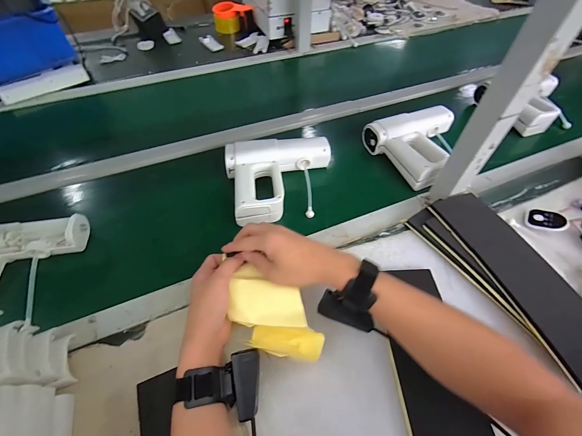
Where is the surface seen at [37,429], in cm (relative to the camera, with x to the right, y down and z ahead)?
(-27.1, 22.6, 30.5)

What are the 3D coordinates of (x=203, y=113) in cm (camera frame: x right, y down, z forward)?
(-33.3, -39.5, 108.0)

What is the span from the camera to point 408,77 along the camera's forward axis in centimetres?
127.8

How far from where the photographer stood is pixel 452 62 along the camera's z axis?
1.23 metres

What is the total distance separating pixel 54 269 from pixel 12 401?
0.755 feet

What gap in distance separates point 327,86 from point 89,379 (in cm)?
115.4

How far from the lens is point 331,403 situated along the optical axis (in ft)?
1.12

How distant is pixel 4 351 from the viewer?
287 millimetres

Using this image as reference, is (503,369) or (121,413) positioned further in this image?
(121,413)

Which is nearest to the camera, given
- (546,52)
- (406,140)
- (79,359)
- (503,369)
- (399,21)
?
(503,369)

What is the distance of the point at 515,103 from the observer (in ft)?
1.23

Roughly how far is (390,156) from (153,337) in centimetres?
54.6

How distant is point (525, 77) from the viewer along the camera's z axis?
1.133ft

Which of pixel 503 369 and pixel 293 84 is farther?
pixel 293 84

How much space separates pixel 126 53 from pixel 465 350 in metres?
1.16

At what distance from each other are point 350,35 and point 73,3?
1584 millimetres

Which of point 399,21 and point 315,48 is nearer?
point 315,48

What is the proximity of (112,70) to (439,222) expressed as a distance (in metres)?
1.07

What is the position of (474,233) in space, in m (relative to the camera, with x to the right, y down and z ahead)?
(0.299, 0.024, 0.464)

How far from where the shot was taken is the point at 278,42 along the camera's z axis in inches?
38.16

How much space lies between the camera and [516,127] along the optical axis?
26.92 inches

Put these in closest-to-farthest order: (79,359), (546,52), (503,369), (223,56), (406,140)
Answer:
(503,369) → (546,52) → (79,359) → (406,140) → (223,56)

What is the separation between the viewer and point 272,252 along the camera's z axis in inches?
13.94
